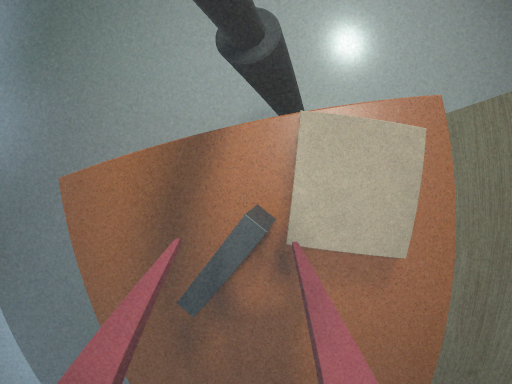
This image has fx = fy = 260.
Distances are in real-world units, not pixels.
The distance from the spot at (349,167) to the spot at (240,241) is 6 in.
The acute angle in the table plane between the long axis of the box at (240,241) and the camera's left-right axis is 53°.
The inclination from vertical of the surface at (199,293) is 90°.
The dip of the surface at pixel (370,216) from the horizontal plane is 0°.
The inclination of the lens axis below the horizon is 75°.
